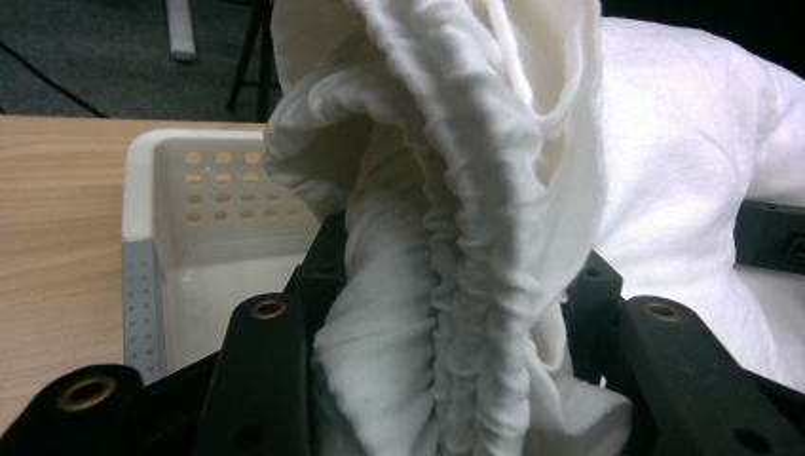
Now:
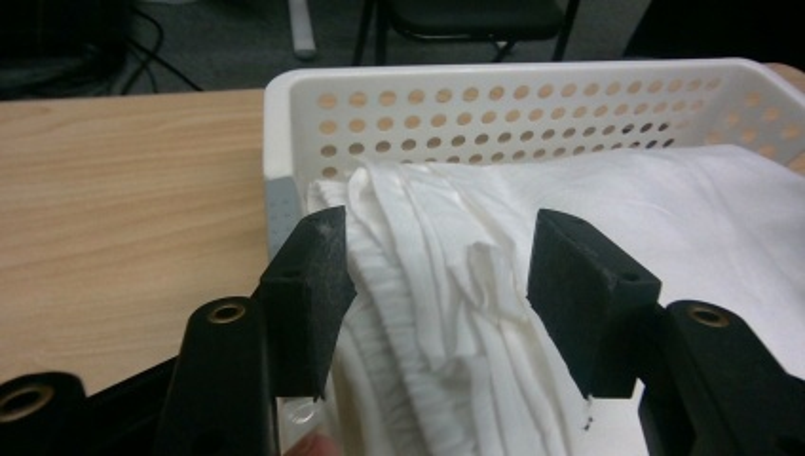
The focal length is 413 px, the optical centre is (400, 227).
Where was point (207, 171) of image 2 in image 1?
[58, 207]
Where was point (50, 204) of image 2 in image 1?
out of view
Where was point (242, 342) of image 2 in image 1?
on the gripper
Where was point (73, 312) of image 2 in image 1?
out of view
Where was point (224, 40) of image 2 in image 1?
[83, 26]
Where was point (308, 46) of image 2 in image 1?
[187, 48]
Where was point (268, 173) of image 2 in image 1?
[126, 235]
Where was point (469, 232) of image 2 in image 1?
hidden
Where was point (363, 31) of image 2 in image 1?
[248, 46]
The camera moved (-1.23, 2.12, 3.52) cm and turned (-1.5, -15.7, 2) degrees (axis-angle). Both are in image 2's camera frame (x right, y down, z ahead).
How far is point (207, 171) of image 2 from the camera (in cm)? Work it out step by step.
In image 1: (58, 207)
Lens distortion: small
Without the rotation = (58, 207) rotated by (1.5, 15.7, -2) degrees = (216, 208)
Disparity in y = 208 − 171 = 37 px
Pixels from centre = 208 − 227 = -19 px
Depth = (focal length × move down − pixels from centre × move ahead) / disparity = (413 × 2.12 − (-19) × 3.52) / 37 = (875.56 − (-66.88)) / 37 = 942.44 / 37 = 25.5 cm
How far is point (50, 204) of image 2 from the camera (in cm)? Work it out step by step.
In image 1: out of view, so can't triangulate
Estimated depth ≈ 22.7 cm
